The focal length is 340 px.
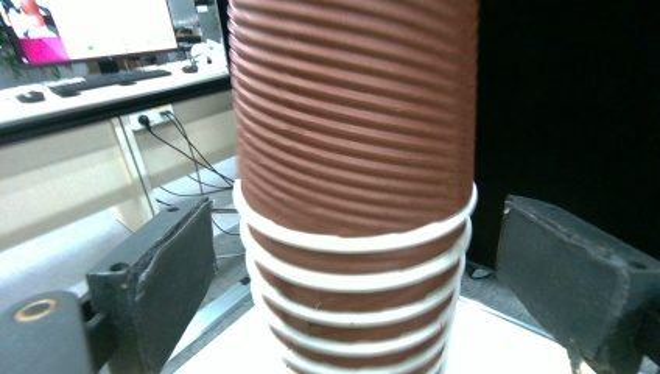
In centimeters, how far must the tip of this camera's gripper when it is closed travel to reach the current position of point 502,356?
32.7

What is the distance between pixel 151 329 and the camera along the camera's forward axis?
0.221 ft

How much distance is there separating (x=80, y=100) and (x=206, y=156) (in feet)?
1.699

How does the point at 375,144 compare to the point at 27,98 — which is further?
the point at 27,98

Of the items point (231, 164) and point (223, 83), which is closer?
point (223, 83)

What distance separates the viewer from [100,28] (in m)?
1.360

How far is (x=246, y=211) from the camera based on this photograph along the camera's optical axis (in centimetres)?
8.9

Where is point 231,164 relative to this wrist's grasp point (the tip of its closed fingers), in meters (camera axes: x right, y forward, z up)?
(-0.488, 1.526, 0.120)

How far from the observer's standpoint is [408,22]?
7.6cm

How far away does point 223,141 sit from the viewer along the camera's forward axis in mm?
1568

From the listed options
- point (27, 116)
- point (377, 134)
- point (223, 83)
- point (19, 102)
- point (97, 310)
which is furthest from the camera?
point (19, 102)

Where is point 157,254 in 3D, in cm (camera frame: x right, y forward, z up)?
(-3.6, 7.0, -1.4)

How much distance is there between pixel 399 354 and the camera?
0.113 meters

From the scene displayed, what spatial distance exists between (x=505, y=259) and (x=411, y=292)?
28mm

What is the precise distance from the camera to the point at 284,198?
93mm

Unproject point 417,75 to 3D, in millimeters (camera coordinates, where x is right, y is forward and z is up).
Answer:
(21, 80, 27)

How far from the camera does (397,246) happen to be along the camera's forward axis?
94 millimetres

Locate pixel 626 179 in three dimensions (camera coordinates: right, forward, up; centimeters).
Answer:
(35.3, 39.8, 0.9)

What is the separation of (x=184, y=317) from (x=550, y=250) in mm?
87

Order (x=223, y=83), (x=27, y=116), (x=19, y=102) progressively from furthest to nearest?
(x=19, y=102) → (x=223, y=83) → (x=27, y=116)

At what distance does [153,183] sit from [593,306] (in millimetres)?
1528

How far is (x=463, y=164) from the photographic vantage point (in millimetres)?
97

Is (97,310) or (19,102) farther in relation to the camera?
(19,102)

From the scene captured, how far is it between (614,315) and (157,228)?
9.5cm

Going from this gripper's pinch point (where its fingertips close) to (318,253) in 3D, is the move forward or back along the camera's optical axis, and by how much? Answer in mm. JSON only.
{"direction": "back", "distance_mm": 18}

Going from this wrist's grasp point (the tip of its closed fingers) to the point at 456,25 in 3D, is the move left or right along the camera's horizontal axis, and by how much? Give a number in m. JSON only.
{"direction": "right", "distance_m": 0.021}

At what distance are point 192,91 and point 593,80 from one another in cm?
89.2
